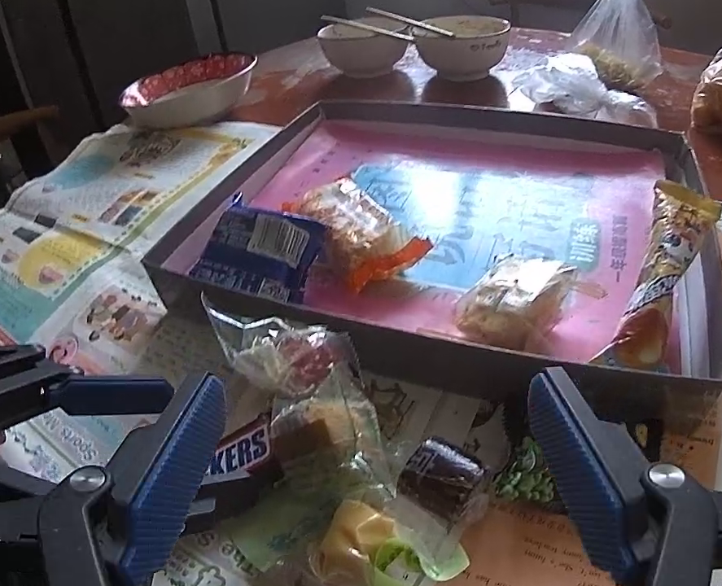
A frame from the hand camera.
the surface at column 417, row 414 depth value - 0.221 m
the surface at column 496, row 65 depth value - 0.502 m
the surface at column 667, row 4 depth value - 0.943 m
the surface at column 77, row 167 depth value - 0.489 m
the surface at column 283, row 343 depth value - 0.203 m
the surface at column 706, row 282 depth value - 0.213 m
